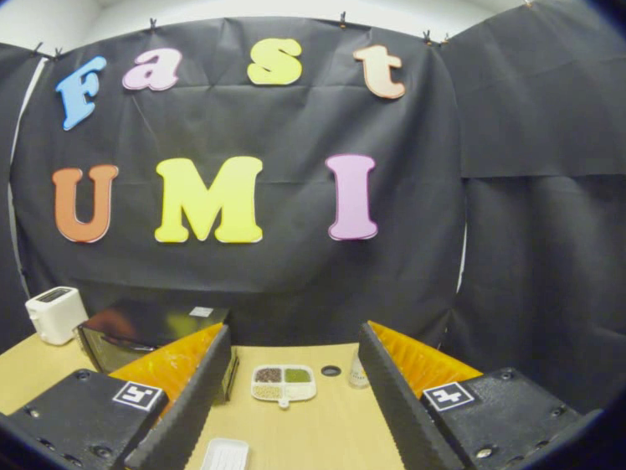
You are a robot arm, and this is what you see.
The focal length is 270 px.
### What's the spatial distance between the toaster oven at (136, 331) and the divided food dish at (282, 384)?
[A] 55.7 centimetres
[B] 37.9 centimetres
B

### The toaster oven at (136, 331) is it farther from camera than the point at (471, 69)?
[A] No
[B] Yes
A

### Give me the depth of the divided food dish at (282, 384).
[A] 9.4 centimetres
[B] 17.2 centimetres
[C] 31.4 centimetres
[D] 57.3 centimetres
D

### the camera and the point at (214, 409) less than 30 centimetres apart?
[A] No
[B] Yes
A

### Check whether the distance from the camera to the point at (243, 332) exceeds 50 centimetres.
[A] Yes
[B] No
A

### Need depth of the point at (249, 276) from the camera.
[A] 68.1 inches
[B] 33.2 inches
B

